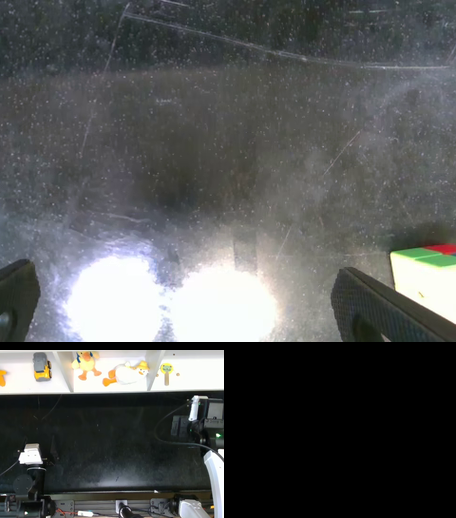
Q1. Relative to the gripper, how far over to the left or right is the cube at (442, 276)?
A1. right 17.0 cm

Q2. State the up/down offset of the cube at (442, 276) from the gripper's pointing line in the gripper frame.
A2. down 8.4 cm

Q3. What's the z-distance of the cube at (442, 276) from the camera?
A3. 20.6 cm

